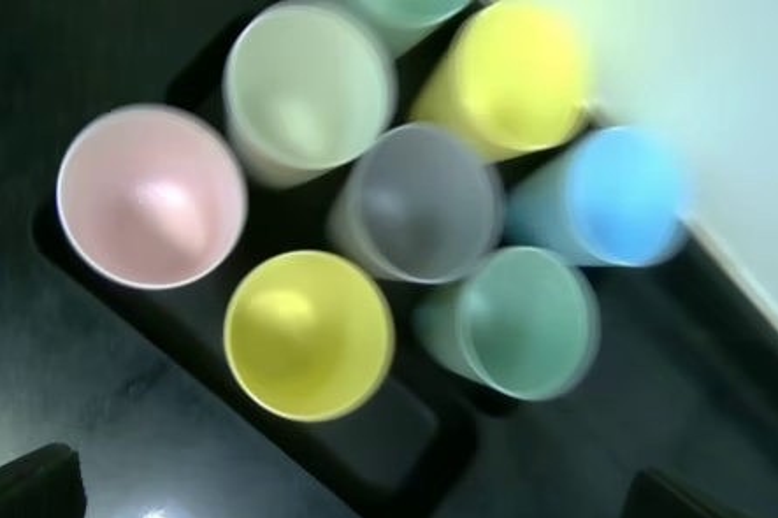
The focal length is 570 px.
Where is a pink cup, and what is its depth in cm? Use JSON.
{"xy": [150, 176], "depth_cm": 27.2}
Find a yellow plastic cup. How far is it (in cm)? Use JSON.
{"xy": [309, 323], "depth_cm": 30.0}
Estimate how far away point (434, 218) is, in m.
0.313
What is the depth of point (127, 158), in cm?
25.7
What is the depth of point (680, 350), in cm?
44.1
